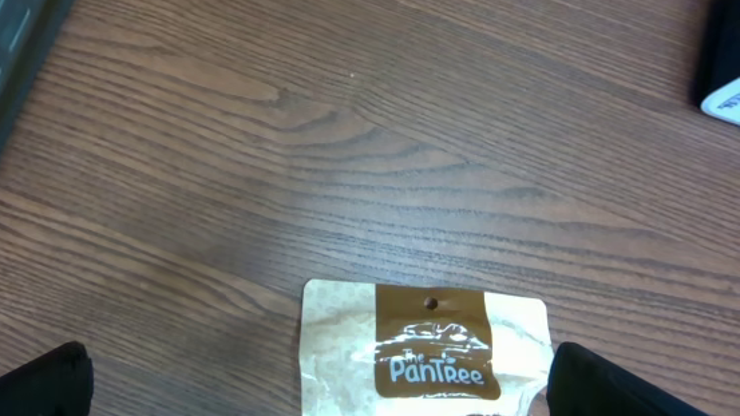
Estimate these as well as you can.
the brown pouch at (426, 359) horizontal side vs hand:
right
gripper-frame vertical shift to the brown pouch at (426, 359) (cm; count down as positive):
11.0
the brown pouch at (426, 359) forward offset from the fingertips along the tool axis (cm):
11.4
